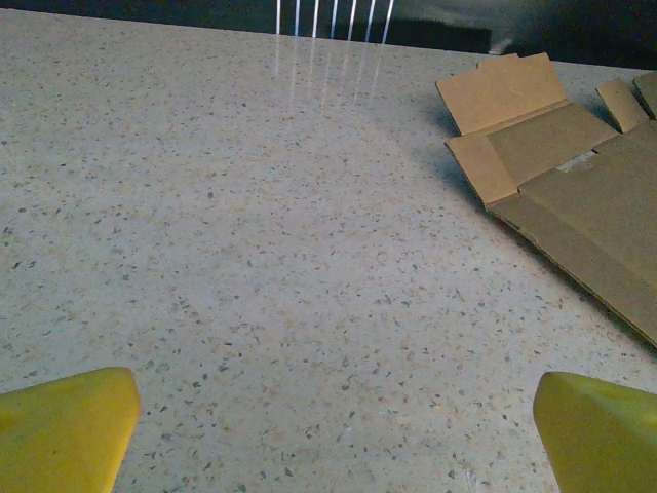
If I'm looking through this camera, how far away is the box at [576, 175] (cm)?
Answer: 30 centimetres
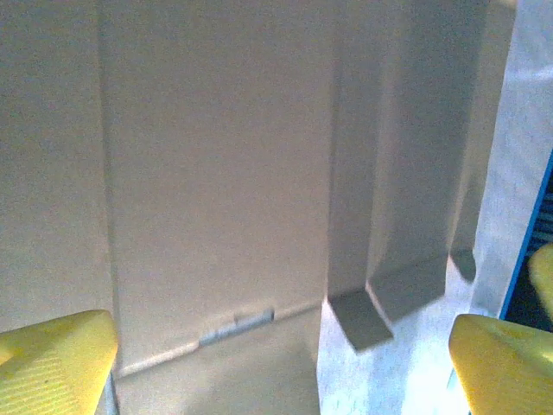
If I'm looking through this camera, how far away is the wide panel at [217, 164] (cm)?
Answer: 19 centimetres
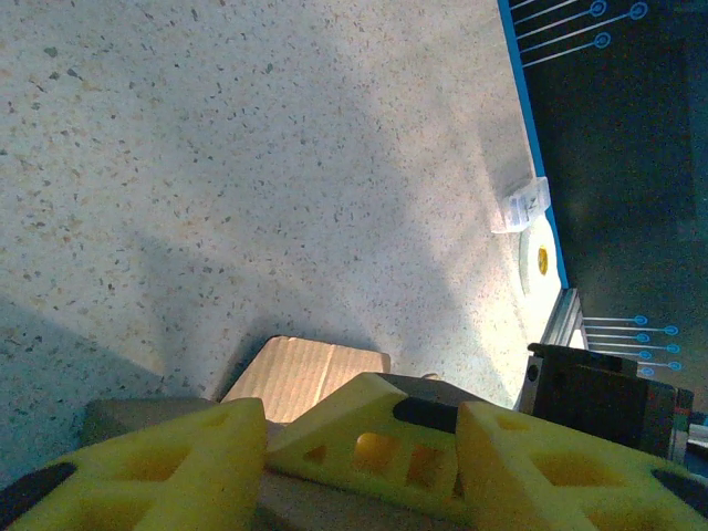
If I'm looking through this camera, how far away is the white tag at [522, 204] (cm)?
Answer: 50 centimetres
